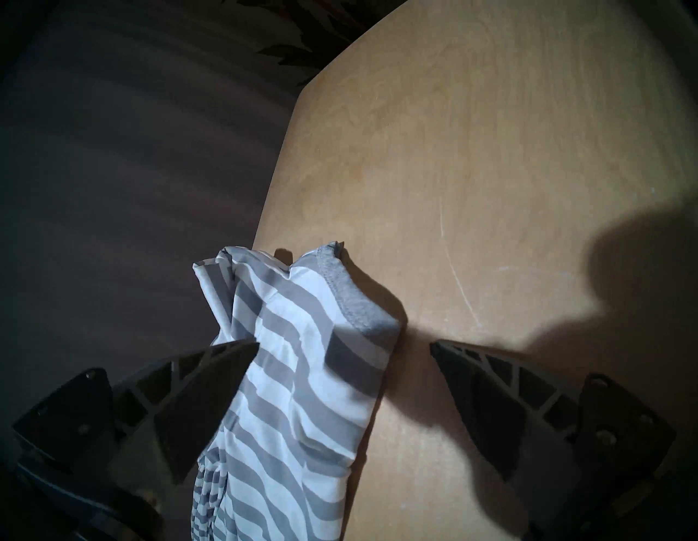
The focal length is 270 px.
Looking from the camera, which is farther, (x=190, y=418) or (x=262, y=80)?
(x=262, y=80)

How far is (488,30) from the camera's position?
13.8 cm

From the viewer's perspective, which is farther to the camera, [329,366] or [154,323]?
[154,323]

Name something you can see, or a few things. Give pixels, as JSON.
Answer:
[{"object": "grey ribbed neckband", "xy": [359, 301]}]

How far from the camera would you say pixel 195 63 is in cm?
71.3

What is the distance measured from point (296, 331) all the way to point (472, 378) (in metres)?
0.15

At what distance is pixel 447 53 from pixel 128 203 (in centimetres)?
82.3

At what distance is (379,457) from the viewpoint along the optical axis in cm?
12.7

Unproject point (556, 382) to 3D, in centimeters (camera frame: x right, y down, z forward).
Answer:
(5.6, 3.1, 6.2)

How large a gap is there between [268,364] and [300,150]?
256 millimetres

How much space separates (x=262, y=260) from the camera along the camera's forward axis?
244mm

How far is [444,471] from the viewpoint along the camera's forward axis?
0.326ft

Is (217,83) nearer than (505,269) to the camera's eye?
No

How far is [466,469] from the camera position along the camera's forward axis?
0.309 feet

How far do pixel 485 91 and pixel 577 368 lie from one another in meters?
0.14

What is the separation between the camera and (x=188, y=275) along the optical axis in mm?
752

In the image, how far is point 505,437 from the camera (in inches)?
2.46

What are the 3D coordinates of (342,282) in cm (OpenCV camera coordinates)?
(-0.2, 0.9, 16.2)
